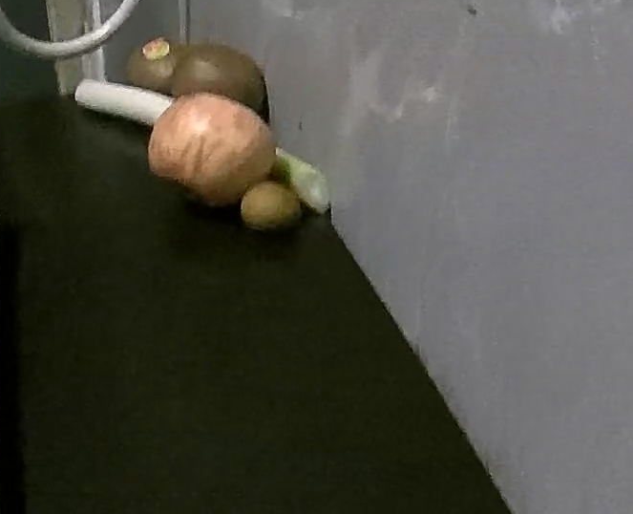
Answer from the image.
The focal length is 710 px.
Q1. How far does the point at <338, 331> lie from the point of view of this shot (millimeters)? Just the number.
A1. 305

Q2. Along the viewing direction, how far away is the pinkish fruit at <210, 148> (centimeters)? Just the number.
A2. 34.9

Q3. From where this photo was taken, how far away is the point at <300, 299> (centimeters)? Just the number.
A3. 32.4

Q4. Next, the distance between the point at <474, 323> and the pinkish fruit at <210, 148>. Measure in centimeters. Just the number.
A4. 16.3

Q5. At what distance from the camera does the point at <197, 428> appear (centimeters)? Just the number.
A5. 25.6

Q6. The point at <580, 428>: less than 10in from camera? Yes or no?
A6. yes

